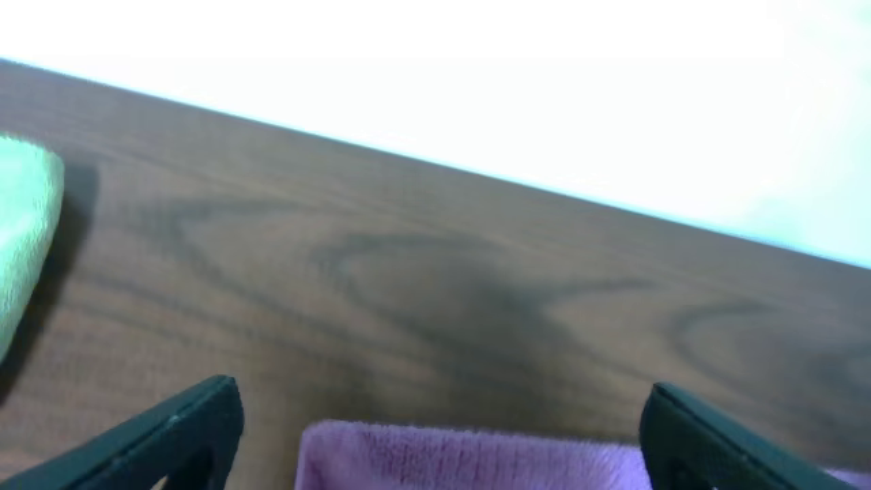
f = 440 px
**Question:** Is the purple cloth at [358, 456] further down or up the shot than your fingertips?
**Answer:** Down

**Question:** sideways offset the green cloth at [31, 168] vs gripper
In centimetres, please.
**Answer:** Left 18.2 cm

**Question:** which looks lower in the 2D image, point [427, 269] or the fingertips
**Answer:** The fingertips

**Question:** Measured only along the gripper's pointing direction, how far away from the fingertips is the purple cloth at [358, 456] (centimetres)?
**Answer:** 4.8 cm

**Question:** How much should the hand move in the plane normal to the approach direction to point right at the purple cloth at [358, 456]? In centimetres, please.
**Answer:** Left 3.1 cm, down 7.8 cm

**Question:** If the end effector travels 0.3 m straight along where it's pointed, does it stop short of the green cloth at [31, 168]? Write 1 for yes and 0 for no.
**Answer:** 0

